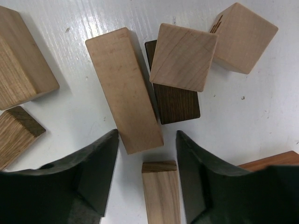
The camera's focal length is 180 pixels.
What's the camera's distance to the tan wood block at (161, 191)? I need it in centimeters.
About 15.4 centimeters

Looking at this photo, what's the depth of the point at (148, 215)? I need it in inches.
About 6.3 inches

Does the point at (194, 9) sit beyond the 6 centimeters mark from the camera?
Yes

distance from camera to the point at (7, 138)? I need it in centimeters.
About 14.2 centimeters

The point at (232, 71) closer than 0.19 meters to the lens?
Yes

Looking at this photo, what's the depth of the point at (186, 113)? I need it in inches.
About 5.2 inches

